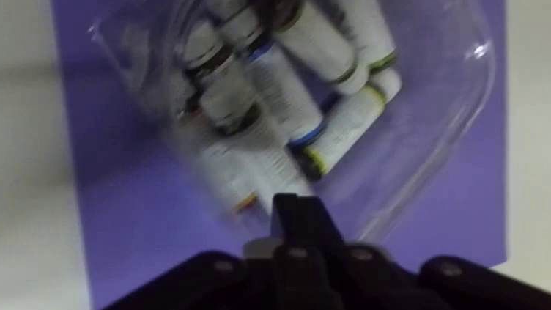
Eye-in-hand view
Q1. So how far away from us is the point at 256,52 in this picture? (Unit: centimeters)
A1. 26.9 centimeters

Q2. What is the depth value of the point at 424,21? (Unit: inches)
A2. 14.2 inches

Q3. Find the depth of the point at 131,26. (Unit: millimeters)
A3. 251 millimeters

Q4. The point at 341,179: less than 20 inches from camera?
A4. yep

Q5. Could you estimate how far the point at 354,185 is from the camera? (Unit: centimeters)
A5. 32.3 centimeters

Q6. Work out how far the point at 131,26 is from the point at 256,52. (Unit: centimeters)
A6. 6.2 centimeters

